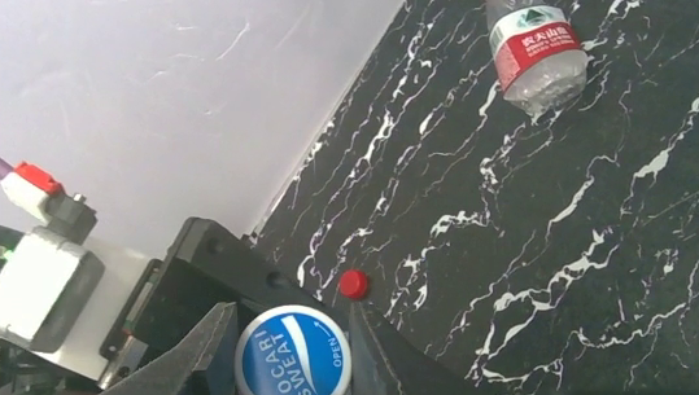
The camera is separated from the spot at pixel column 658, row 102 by 48.1 cm.
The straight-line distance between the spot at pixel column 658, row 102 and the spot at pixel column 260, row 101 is 47.1 cm.
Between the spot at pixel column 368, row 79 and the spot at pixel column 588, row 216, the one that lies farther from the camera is the spot at pixel column 368, row 79.
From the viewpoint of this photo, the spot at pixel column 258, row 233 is 79.5 cm away.
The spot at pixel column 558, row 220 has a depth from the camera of 50.3 cm.
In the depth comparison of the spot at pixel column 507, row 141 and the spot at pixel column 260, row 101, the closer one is the spot at pixel column 507, row 141.
